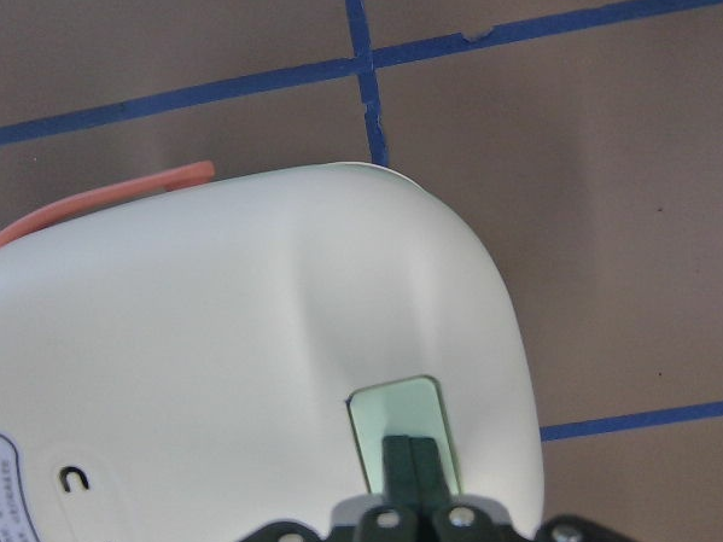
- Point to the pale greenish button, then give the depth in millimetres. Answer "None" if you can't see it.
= column 395, row 418, 151 millimeters
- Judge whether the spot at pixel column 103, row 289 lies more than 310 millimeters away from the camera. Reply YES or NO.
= NO
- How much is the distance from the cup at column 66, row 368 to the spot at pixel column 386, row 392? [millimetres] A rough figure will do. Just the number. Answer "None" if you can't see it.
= None
